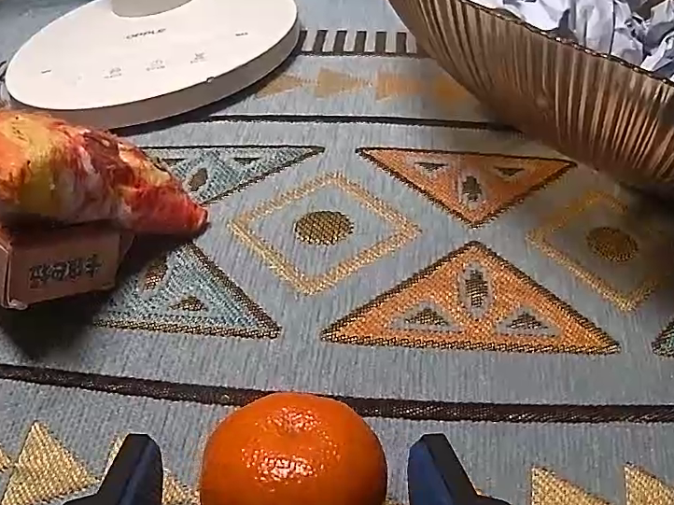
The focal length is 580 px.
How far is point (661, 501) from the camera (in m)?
0.118
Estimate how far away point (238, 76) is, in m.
0.237
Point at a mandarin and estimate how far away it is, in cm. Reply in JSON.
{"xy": [293, 480], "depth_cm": 10.0}
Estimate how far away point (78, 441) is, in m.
0.148
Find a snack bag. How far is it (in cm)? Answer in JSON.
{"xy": [78, 180], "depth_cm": 15.2}
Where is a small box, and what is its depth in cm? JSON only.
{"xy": [36, 264], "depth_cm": 15.4}
